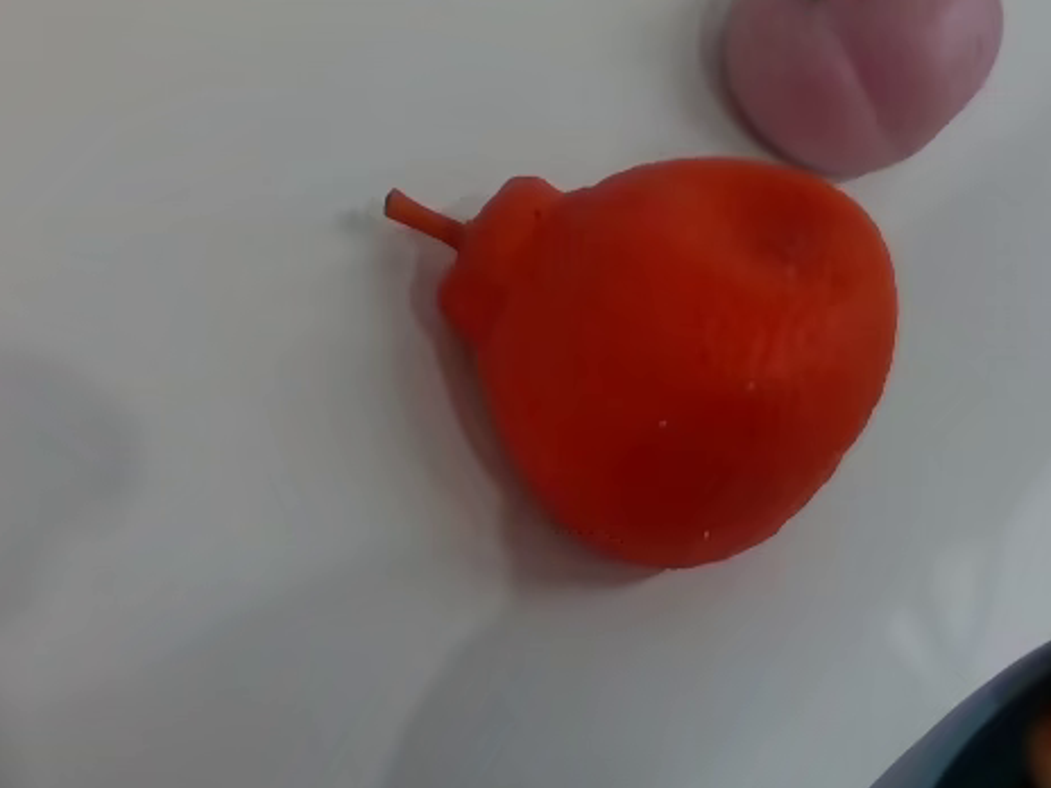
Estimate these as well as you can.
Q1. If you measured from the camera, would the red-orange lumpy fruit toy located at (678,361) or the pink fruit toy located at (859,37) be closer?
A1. The red-orange lumpy fruit toy located at (678,361) and the pink fruit toy located at (859,37) differ in depth, and the closer of them is the red-orange lumpy fruit toy.

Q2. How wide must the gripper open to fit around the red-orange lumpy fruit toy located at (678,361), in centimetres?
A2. The real-world width of the red-orange lumpy fruit toy located at (678,361) is close to 8.1 centimetres.

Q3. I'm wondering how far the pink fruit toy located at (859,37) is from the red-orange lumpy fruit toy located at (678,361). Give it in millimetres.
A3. The straight-line distance between the red-orange lumpy fruit toy located at (678,361) and the pink fruit toy located at (859,37) is 130 millimetres.

